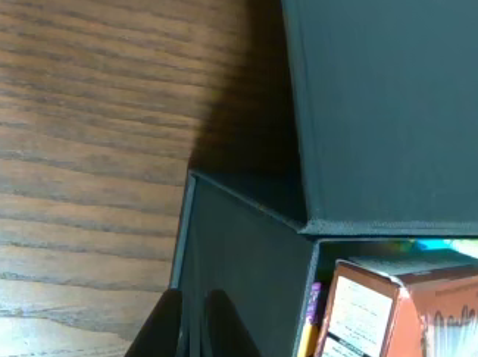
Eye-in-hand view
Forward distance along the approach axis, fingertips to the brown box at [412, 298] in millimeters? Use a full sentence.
The brown box lies ahead of the gripper tips, along the gripper axis, by 36 mm.
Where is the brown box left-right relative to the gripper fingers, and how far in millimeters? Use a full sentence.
The sideways correction needed to align the end effector with the brown box is 67 mm right.
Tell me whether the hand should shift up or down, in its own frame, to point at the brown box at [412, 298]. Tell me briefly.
Move down.
